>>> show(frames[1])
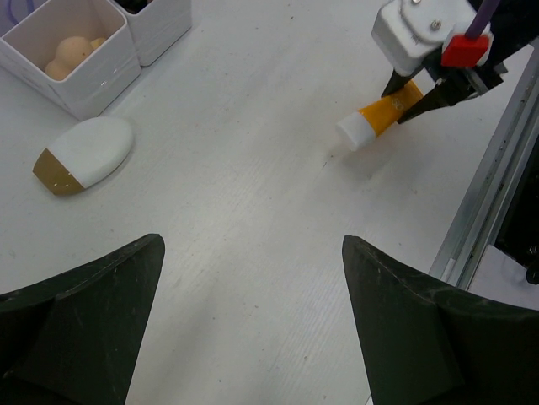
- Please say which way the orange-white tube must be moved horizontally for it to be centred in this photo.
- left
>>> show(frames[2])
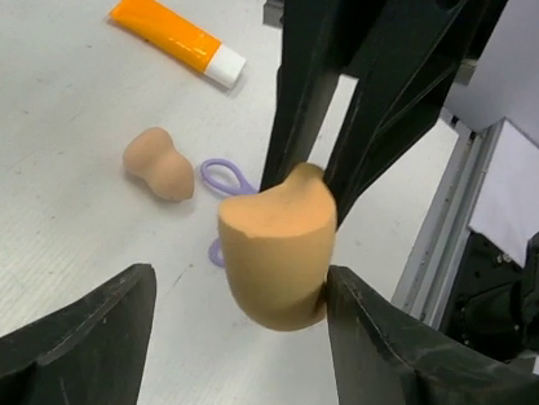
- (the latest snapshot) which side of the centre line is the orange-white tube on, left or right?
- left
